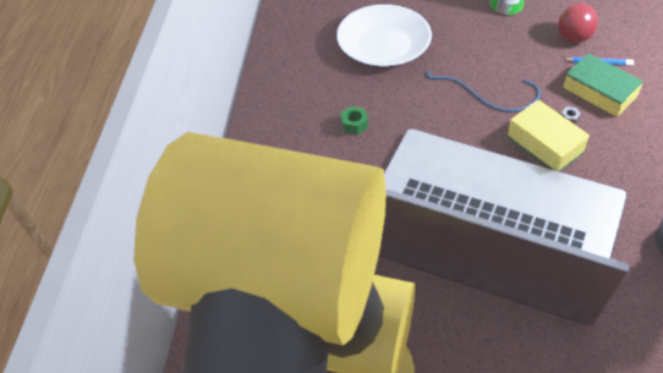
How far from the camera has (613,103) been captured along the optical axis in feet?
3.53

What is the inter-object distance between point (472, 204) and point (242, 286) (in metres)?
0.66

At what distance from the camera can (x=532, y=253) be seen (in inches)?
28.59

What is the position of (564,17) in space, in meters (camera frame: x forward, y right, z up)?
(1.174, 0.396, 0.288)

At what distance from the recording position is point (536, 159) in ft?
3.42

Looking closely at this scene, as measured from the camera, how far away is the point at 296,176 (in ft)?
1.25

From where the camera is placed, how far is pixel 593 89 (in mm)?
1091

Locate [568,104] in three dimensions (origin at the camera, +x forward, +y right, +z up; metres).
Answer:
(1.114, 0.384, 0.134)

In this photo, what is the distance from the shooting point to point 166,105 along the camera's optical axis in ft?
2.90

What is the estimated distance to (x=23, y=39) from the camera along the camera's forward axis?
2709 millimetres

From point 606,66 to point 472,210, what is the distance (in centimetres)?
36.8

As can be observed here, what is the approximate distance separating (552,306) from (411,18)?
2.001 feet

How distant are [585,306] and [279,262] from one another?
557 millimetres

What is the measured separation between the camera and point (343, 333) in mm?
388

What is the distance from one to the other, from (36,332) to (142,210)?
0.29 m

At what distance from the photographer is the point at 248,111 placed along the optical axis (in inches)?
45.19

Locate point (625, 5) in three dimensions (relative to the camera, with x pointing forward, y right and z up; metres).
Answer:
(1.266, 0.543, 0.336)
